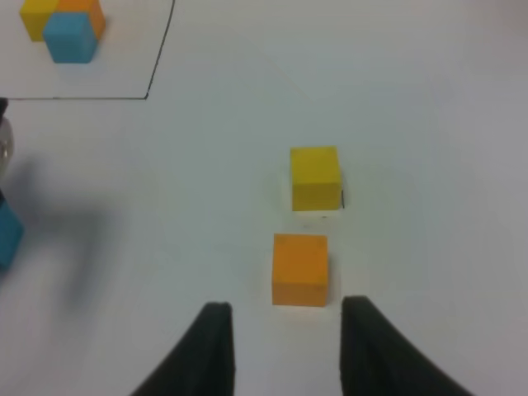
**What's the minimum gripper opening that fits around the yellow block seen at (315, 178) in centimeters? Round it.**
4 cm

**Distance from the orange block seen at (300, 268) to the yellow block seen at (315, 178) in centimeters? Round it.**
8 cm

